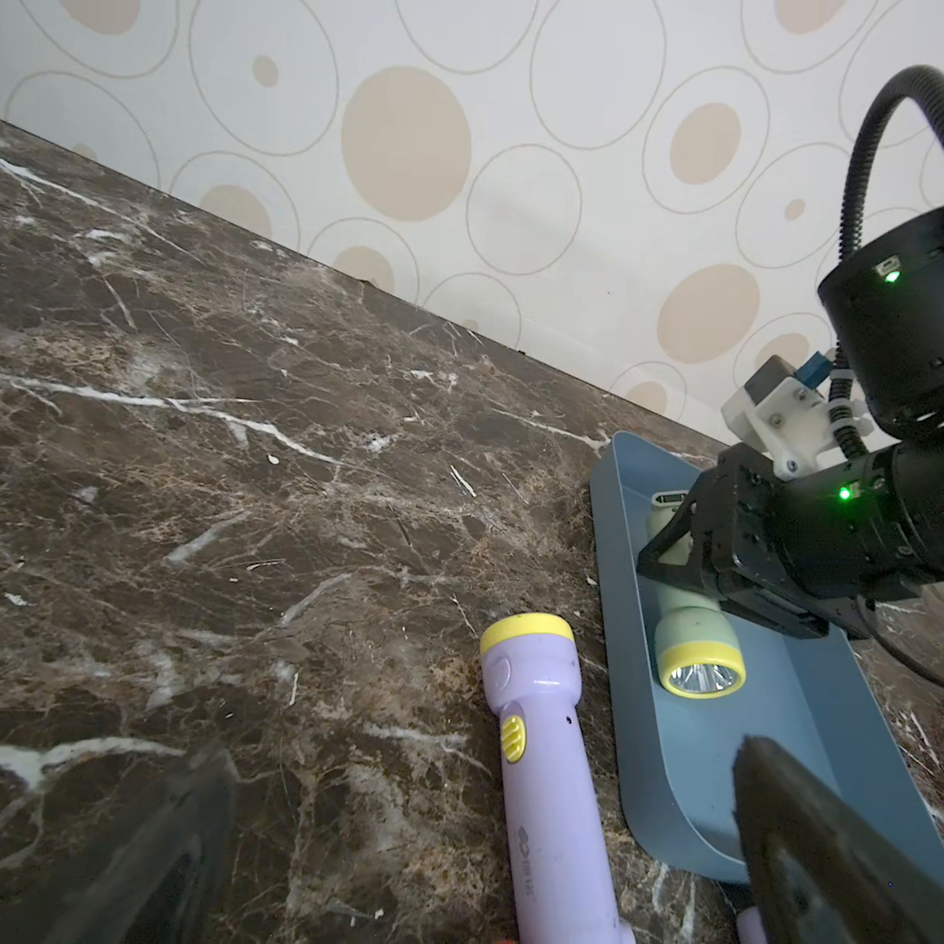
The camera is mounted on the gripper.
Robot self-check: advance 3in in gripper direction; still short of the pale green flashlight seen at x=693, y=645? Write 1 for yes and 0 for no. 1
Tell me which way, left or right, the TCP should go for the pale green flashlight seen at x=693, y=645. right
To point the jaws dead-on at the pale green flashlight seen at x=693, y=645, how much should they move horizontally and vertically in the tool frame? 4.6in to the right, then 4.8in down
